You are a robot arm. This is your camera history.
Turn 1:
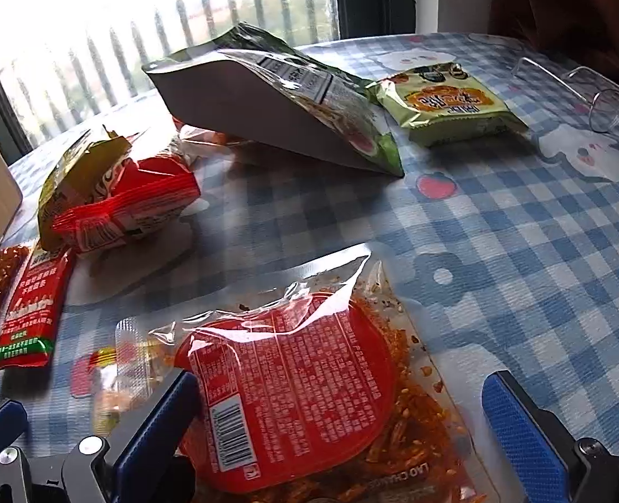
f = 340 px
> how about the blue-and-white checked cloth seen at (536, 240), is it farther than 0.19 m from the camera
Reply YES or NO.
NO.
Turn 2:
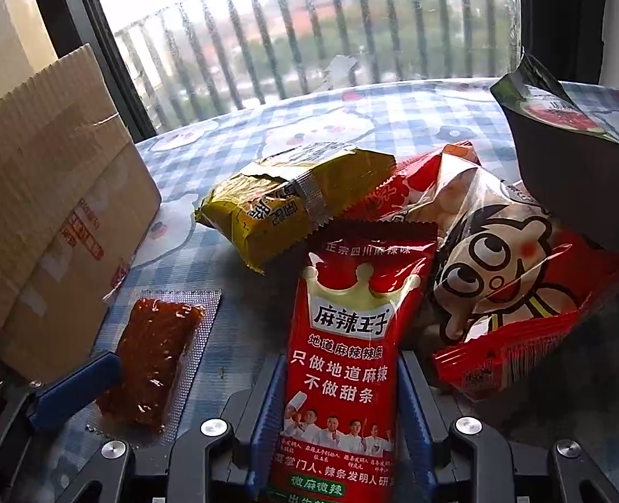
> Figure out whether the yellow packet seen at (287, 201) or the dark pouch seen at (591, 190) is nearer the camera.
The dark pouch.
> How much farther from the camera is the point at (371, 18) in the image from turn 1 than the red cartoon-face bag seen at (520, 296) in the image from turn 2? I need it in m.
0.413 m.
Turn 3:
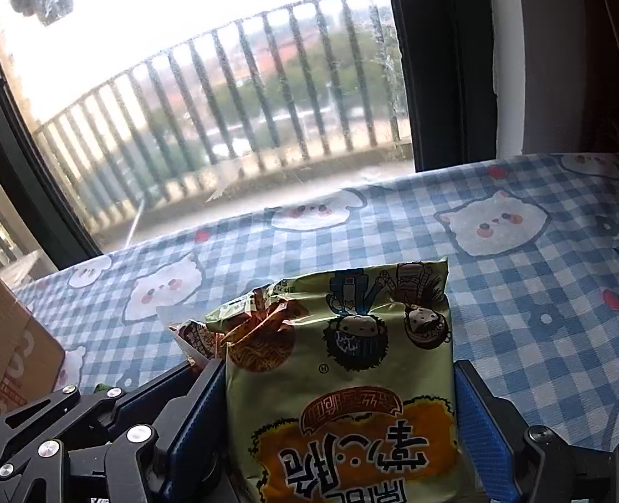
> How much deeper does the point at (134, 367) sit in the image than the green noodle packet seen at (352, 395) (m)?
0.171 m.
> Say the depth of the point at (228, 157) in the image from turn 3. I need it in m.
0.591 m.
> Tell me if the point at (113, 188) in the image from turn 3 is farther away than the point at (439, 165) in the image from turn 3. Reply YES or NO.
YES.
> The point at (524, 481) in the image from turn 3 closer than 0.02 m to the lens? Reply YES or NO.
NO.
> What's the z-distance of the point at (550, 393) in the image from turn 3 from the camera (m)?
0.157 m.
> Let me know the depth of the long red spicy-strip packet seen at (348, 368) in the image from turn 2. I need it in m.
0.111 m.
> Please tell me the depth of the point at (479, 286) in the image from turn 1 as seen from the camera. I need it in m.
0.134 m.
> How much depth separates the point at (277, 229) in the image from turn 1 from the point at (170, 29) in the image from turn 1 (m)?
1.362 m.
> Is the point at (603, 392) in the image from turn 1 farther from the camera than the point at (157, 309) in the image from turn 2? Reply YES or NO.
NO.
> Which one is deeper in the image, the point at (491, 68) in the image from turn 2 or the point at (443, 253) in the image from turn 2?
The point at (491, 68) in the image from turn 2.
